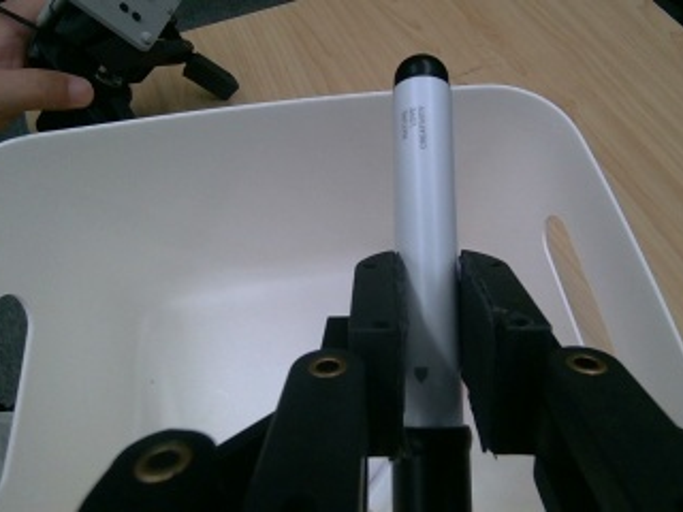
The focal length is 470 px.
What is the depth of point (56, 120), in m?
0.292
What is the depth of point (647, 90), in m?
0.416
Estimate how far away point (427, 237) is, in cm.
10.4
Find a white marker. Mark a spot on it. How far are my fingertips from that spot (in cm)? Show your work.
Where the fingertips would meet: at (424, 283), depth ≈ 11.2 cm
White marker: at (423, 152), depth ≈ 11.2 cm
Ahead = object depth - fingertip depth = 11.2 - 11.2 = 0.0 cm
Right of the fingertips ≈ 0.0 cm
Down from the fingertips ≈ -3.2 cm
Distance = sqrt(ahead^2 + right^2 + down^2) = sqrt(0.0^2 + 0.0^2 + (-3.2)^2) = 3.2 cm
